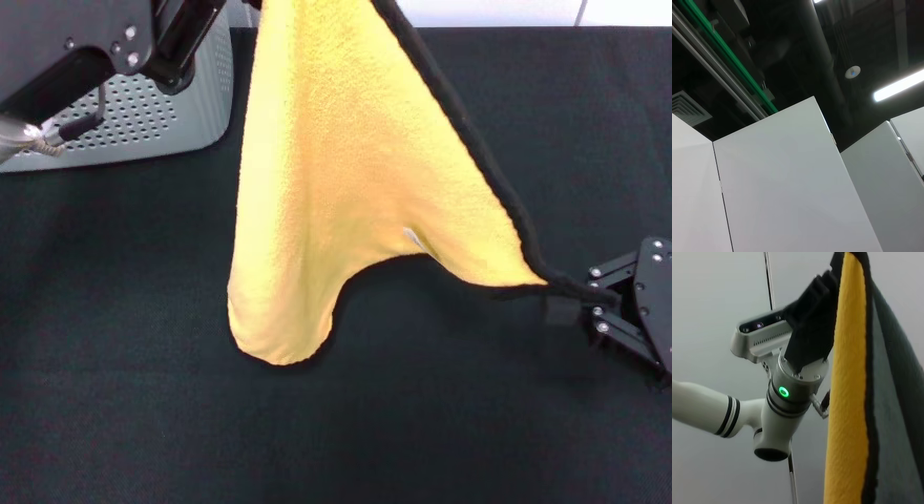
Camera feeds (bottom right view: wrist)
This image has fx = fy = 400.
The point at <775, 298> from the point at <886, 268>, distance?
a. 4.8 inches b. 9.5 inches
b. 9.5 inches
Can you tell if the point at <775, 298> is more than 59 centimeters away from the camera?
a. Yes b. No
a. Yes
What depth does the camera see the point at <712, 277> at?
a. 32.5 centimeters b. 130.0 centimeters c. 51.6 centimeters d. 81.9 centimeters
d. 81.9 centimeters
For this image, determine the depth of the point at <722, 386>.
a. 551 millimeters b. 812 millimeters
b. 812 millimeters
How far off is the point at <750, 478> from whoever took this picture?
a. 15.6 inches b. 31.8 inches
b. 31.8 inches
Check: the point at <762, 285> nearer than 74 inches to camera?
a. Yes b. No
a. Yes
